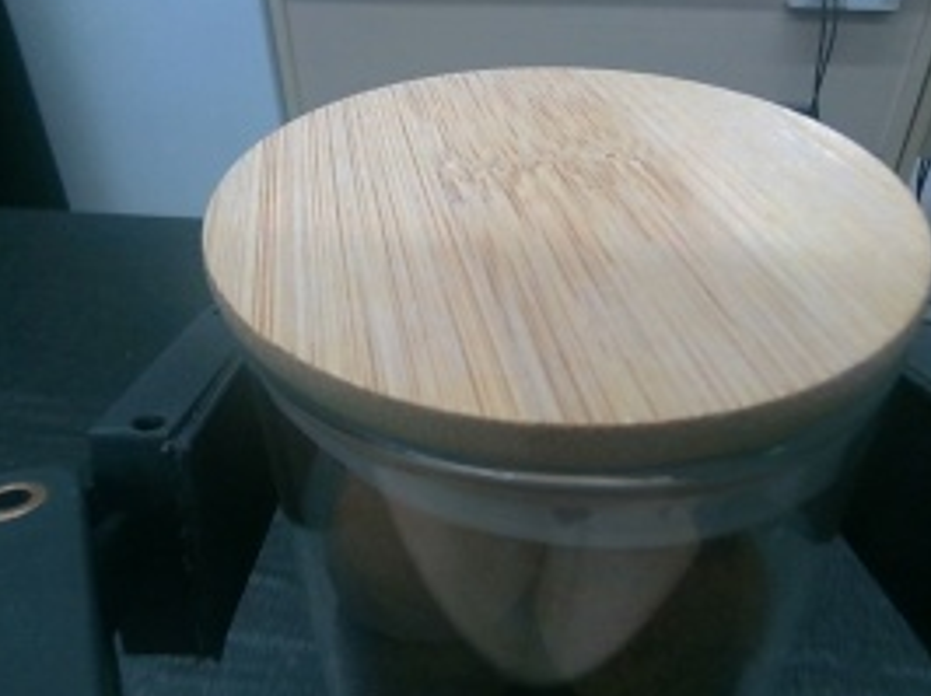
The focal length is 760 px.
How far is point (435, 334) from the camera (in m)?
0.062
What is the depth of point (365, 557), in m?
0.068
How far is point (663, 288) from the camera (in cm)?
6.6
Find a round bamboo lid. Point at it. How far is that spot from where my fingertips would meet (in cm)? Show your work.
Where the fingertips would meet: pixel (535, 330), depth ≈ 11.2 cm
Round bamboo lid: pixel (572, 271), depth ≈ 6.8 cm
Forward = object depth - fingertip depth = 6.8 - 11.2 = -4.4 cm
Right of the fingertips ≈ 0.0 cm
Down from the fingertips ≈ -0.8 cm
Straight-line distance = √(forward² + right² + down²) = √((-4.4)² + 0.0² + (-0.8)²) = 4.5 cm
